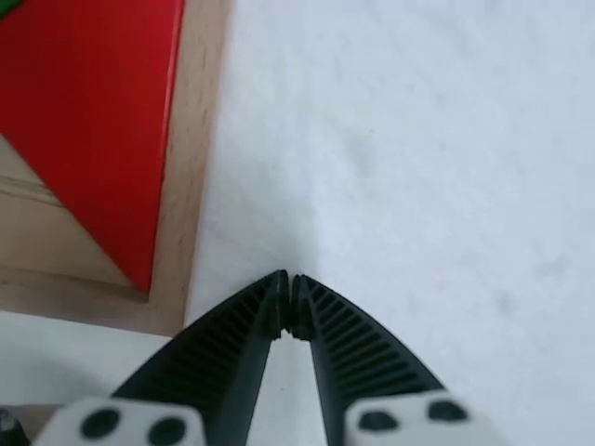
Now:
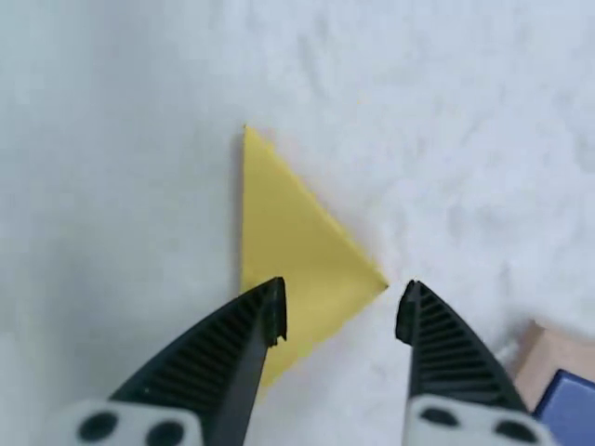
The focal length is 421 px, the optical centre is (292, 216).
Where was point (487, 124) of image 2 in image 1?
out of view
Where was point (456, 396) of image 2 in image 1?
on the gripper
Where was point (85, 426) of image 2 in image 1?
on the gripper
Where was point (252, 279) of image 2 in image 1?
out of view
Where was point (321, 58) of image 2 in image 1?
out of view
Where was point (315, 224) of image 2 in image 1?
out of view
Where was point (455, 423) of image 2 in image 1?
on the gripper
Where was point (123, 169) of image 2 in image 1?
out of view
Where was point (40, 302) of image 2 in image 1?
out of view
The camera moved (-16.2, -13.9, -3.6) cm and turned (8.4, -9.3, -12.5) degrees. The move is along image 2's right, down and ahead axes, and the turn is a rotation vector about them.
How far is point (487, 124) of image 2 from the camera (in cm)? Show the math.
Same point in image 1: out of view, so can't triangulate
Depth ≈ 13.4 cm
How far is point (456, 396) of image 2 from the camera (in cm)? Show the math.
Same point in image 1: it moves with the camera, so can't triangulate
Depth ≈ 8.2 cm
